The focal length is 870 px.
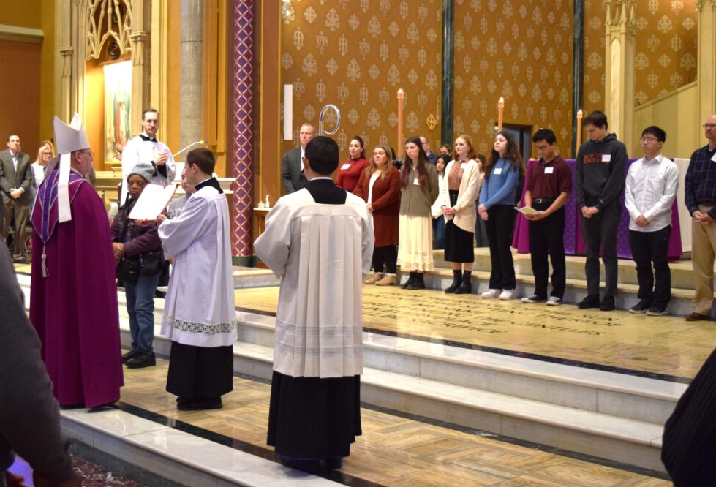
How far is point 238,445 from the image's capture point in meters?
4.10

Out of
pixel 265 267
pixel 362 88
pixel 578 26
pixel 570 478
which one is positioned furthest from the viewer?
pixel 578 26

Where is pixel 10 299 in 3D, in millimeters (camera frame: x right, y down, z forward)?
(-602, 97, 1505)

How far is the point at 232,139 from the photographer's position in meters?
10.3

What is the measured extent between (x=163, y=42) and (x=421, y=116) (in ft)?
13.0

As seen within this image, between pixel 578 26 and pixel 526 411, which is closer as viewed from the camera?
pixel 526 411

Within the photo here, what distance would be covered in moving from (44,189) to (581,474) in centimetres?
310

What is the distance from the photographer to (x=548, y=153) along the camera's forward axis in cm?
749

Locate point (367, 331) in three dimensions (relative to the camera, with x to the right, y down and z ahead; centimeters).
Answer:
(7, 62, 610)

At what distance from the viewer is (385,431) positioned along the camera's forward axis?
4.41 meters

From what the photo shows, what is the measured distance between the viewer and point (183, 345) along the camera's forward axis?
475cm

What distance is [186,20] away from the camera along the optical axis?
10.3 m

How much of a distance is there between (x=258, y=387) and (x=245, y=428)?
3.29ft

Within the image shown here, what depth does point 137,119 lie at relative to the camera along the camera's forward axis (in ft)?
36.7

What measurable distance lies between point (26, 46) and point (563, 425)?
12.3 metres

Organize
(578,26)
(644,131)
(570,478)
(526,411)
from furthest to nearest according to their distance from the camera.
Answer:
(578,26), (644,131), (526,411), (570,478)

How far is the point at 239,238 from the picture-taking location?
1021 centimetres

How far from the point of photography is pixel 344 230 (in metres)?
3.74

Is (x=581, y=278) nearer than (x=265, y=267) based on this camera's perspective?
Yes

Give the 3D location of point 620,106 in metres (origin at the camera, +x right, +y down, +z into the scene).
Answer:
(3.76, -1.96, 12.38)

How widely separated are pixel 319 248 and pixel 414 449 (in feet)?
3.65

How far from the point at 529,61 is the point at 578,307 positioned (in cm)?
768
